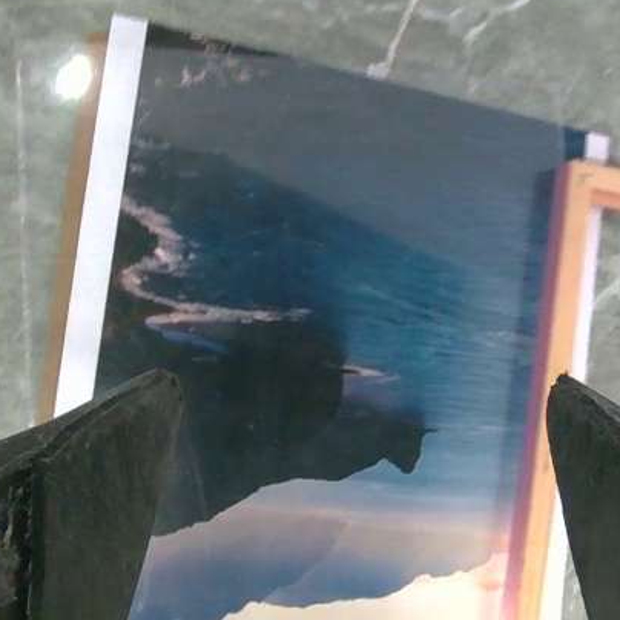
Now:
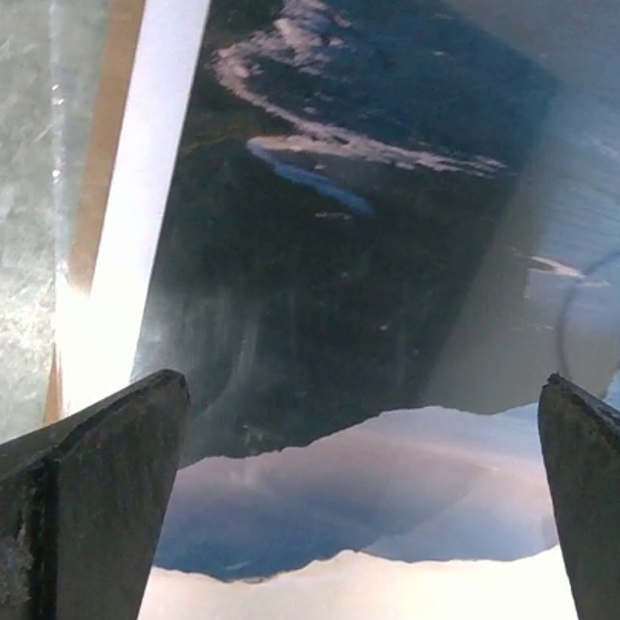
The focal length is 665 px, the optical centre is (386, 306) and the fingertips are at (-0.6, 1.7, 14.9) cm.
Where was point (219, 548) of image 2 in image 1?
[155, 611]
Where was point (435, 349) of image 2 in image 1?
[289, 437]
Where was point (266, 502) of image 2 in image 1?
[185, 570]
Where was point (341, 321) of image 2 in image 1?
[219, 427]
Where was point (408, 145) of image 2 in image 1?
[246, 307]
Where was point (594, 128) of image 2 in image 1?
[364, 280]
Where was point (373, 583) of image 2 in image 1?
out of view
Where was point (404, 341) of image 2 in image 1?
[267, 435]
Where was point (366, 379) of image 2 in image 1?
[244, 465]
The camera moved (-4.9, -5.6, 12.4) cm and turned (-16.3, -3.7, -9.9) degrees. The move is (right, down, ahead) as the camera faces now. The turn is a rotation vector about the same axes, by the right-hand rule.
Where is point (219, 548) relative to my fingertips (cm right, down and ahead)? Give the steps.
Same point in image 1: (155, 611)
Lens distortion: small
Without the rotation = (155, 611) rotated by (16.3, 3.7, 9.9) degrees = (188, 365)
Parallax in y = 365 - 548 = -183 px
Pixels from centre = 365 - 306 = 59 px
Depth = (focal length · move down - pixels from centre · move ahead) / parallax = (665 · (-5.6) - 59 · 12.4) / (-183) = (-3724 - 731.6) / (-183) = -4455.6 / (-183) = 24.3 cm
Right of the camera = (x - centre x) · depth / focal length = (219 - 386) · 24.3 / 665 = -6.1 cm
Down from the camera = (y - centre y) · depth / focal length = (548 - 306) · 24.3 / 665 = 8.8 cm
From the fingertips = (right, down, depth) - fingertips = (-6.1, 8.8, 24.3) - (-0.6, 1.7, 14.9) = (-5.5, 7.1, 9.4) cm
Between the fingers? no
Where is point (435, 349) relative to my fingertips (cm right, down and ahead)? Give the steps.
Same point in image 1: (289, 437)
Lens distortion: small
Without the rotation = (289, 437) rotated by (16.3, 3.7, 9.9) degrees = (329, 232)
Parallax in y = 232 - 349 = -117 px
Pixels from centre = 232 - 306 = -74 px
Depth = (focal length · move down - pixels from centre · move ahead) / parallax = (665 · (-5.6) - (-74) · 12.4) / (-117) = (-3724 - (-917.6)) / (-117) = -2806.4 / (-117) = 24.0 cm
Right of the camera = (x - centre x) · depth / focal length = (435 - 386) · 24.0 / 665 = 1.8 cm
Down from the camera = (y - centre y) · depth / focal length = (349 - 306) · 24.0 / 665 = 1.6 cm
From the fingertips = (right, down, depth) - fingertips = (1.8, 1.6, 24.0) - (-0.6, 1.7, 14.9) = (2.4, -0.1, 9.1) cm
Between the fingers? no
